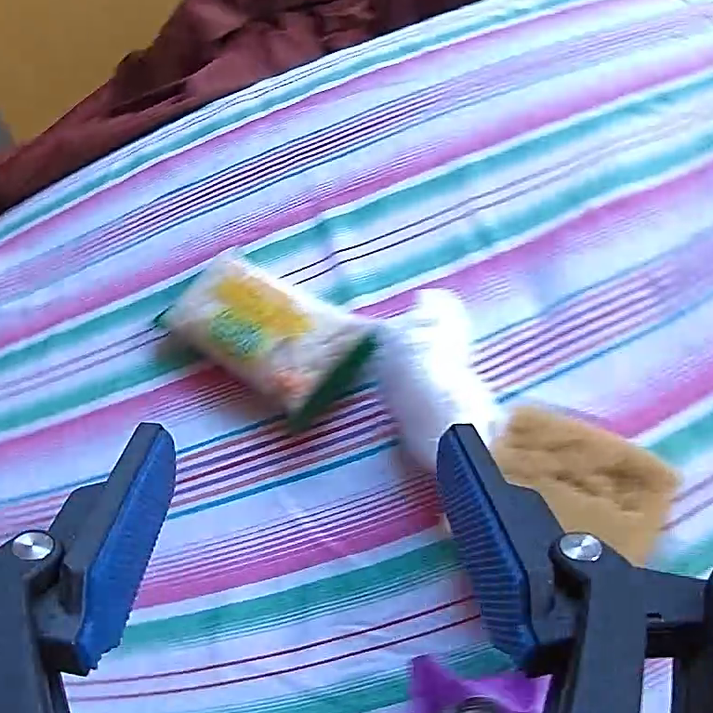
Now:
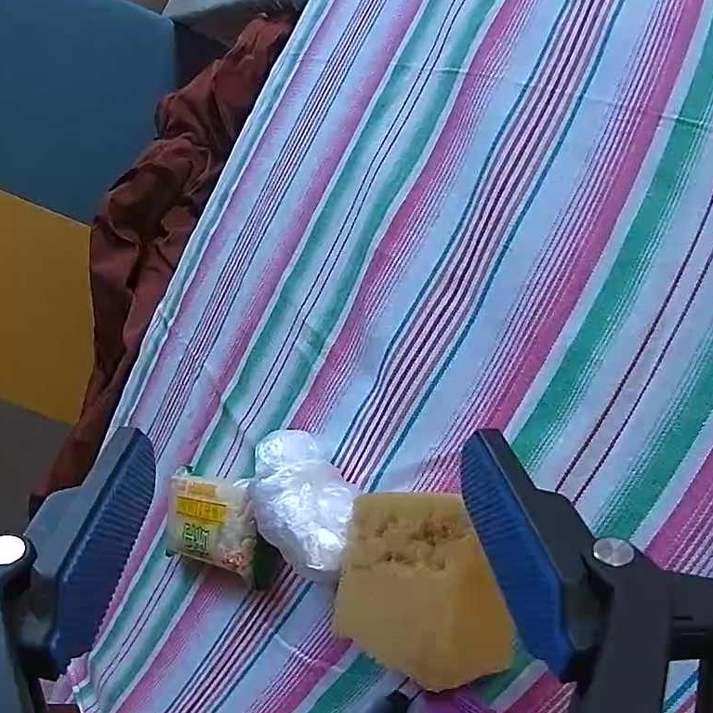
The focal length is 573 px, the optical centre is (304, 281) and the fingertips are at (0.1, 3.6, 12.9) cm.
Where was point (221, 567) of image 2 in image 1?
[248, 380]
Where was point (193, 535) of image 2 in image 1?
[232, 329]
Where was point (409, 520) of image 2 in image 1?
[599, 453]
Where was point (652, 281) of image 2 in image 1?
out of view
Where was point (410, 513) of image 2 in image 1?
[601, 448]
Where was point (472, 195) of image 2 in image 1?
[695, 238]
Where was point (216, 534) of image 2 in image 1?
[275, 344]
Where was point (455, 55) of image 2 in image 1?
out of view
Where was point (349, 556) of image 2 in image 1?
[498, 456]
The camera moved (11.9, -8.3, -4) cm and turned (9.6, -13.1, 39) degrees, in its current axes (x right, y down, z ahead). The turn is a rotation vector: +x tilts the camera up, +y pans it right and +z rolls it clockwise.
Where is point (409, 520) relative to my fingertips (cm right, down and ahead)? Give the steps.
In image 1: (599, 453)
Lens distortion: too large to triangulate
Estimated depth ≈ 17.1 cm
Right of the camera ≈ 3.4 cm
Down from the camera ≈ 7.7 cm
From the fingertips = (right, down, depth) − fingertips = (3.4, 7.7, 17.1) − (0.1, 3.6, 12.9) = (3.3, 4.1, 4.2) cm
Between the fingers? no
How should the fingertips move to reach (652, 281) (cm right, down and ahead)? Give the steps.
In image 1: out of view, so can't triangulate
Estimated depth ≈ 15.8 cm
Right of the camera ≈ 11.0 cm
Down from the camera ≈ 0.0 cm
From the fingertips = (right, down, depth) − fingertips = (11.0, 0.0, 15.8) − (0.1, 3.6, 12.9) = (10.9, -3.6, 2.9) cm
Between the fingers? no
